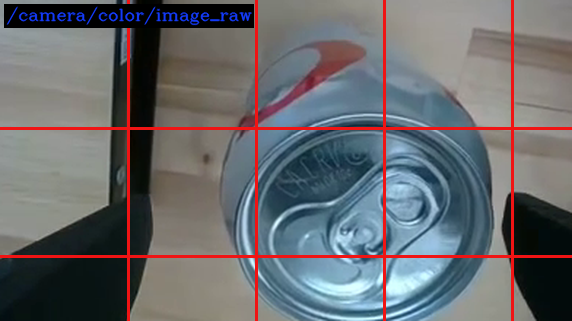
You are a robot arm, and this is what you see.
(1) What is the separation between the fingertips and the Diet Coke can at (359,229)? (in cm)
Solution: 0.8 cm
